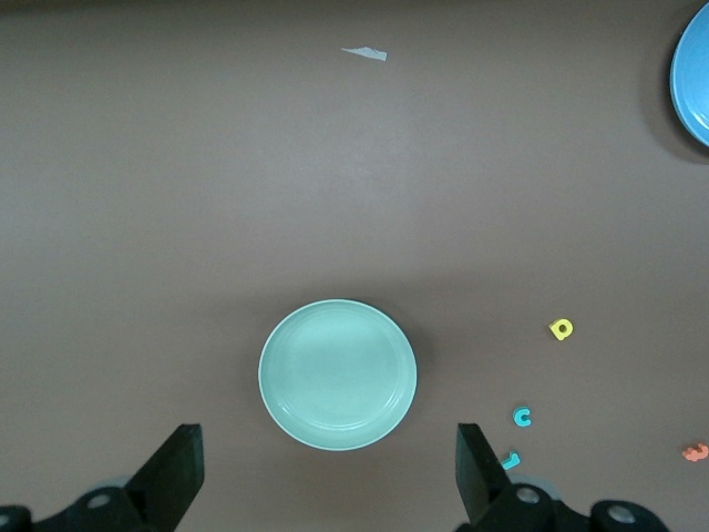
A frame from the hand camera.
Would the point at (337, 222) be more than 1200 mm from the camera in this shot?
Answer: no
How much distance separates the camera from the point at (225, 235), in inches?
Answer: 21 in
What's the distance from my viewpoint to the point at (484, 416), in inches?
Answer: 22 in
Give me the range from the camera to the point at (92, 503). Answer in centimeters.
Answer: 10 cm
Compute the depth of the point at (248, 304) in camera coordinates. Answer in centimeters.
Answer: 55 cm
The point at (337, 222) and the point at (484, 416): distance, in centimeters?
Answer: 32 cm
